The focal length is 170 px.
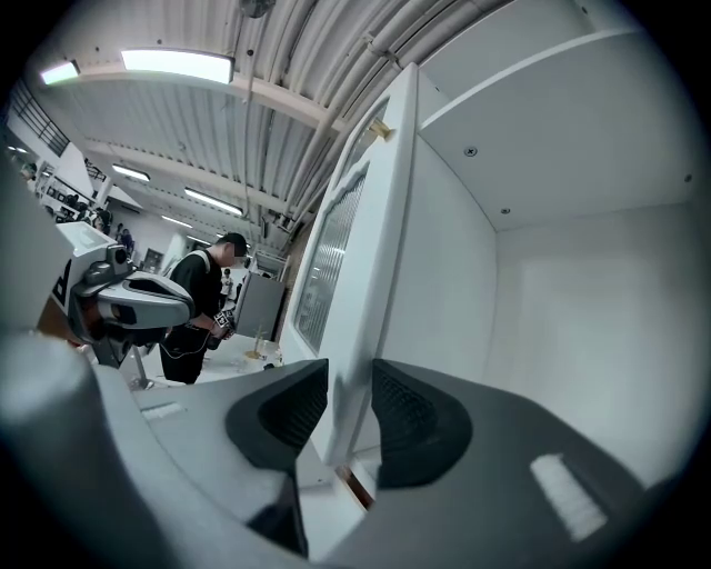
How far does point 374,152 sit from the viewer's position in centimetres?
17.8

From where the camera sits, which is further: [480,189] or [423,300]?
[480,189]

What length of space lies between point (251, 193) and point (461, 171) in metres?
3.223

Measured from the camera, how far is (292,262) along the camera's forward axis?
262.7 cm

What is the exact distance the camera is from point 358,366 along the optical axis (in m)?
0.111

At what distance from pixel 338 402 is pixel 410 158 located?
8.63 inches

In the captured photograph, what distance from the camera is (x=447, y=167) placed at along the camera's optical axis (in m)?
0.167

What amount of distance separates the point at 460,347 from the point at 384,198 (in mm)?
163

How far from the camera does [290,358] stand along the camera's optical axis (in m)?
0.238

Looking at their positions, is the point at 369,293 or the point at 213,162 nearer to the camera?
the point at 369,293

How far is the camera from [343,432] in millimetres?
101

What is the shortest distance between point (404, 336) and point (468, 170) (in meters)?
0.212

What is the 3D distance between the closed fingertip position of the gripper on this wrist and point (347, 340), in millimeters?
16

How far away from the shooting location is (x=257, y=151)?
162.4cm

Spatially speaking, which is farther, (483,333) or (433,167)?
(483,333)

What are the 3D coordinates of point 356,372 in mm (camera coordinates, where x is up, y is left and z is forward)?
(-65, -2, 109)

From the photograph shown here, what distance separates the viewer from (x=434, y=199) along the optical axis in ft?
0.487

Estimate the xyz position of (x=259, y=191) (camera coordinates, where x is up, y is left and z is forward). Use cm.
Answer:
(152.8, 161.3, 247.5)

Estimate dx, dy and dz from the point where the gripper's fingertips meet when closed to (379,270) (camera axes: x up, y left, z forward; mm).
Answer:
(60, -24, 6)

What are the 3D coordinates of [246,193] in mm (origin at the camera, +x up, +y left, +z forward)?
(1482, 1833, 2404)

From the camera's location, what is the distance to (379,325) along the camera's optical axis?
0.120 meters

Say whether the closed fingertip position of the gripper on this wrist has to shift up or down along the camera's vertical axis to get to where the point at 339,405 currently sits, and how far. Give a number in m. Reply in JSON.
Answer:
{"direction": "down", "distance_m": 0.037}

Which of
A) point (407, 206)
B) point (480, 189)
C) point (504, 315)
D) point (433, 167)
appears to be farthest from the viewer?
point (504, 315)

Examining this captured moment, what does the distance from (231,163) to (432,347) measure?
121.44 inches

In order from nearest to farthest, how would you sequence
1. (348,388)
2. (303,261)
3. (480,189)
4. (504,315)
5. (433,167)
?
1. (348,388)
2. (433,167)
3. (480,189)
4. (504,315)
5. (303,261)

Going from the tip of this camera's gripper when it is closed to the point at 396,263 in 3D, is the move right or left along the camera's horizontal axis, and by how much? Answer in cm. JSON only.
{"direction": "right", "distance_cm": 3.7}

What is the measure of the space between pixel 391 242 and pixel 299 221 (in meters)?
2.691
